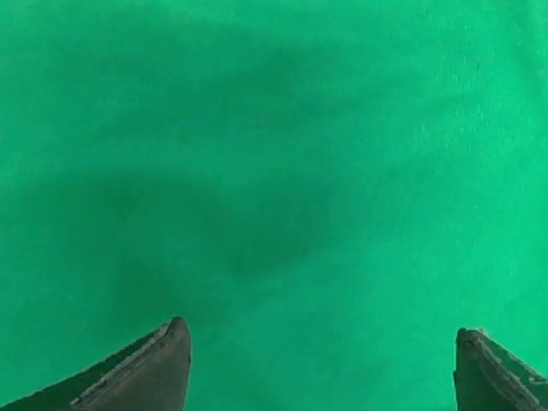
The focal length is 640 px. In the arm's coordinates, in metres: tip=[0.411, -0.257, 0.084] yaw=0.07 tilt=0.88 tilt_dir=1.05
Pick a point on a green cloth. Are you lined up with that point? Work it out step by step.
Green cloth: pixel (332, 118)
Going straight down, the gripper lands at: (216, 288)
Error right in the picture ≈ 0.041 m
Error up in the picture ≈ 0.053 m
Picture right, in the arm's axes = (cos(yaw), sin(yaw)) = (cos(0.07), sin(0.07)) = (0.998, 0.070)
Picture up, in the arm's axes = (-sin(yaw), cos(yaw)) = (-0.070, 0.998)
Move = error right × picture right + error up × picture up = 0.041 × (0.998, 0.070) + 0.053 × (-0.070, 0.998) = (0.037, 0.056) m
Goal = tip + move = (0.411, -0.257) + (0.037, 0.056) = (0.448, -0.201) m
Distance to move = √(0.037² + 0.056²) = 0.067 m
Lined up (within 0.02 m)? 0.067 ≥ 0.02, so no
